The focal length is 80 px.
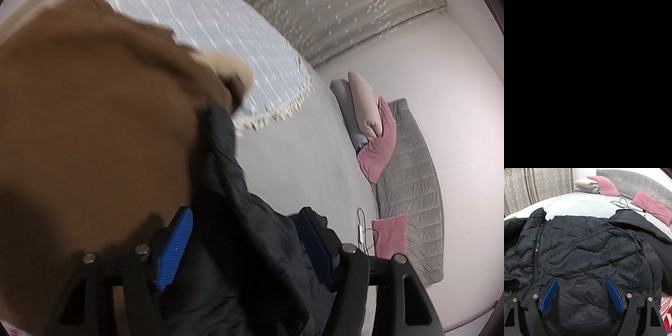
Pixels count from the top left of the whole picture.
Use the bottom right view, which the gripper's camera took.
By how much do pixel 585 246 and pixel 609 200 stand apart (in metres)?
0.926

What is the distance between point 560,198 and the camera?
0.858 metres

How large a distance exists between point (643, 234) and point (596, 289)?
0.209 metres

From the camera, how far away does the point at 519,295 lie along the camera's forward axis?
11.6cm

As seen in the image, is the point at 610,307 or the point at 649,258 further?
the point at 649,258

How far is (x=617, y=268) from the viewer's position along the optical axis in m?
0.132

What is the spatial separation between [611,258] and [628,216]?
0.732 feet

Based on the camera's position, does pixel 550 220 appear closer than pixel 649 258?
No

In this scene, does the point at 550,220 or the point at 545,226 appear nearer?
the point at 545,226

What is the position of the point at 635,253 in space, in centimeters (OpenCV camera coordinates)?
(9.0, 0.1, 13.6)

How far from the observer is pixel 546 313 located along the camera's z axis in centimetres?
8.8

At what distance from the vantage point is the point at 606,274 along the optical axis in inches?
5.06

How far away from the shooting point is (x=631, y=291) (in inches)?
4.53

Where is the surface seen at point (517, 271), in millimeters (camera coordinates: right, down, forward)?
(-201, 50, 157)

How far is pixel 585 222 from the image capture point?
1.086ft

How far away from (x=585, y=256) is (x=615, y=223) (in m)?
0.144

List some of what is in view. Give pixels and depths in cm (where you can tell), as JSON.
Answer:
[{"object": "black quilted puffer jacket", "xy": [582, 252], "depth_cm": 15.8}, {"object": "black cable", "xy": [623, 204]}]

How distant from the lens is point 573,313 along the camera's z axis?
0.314 ft
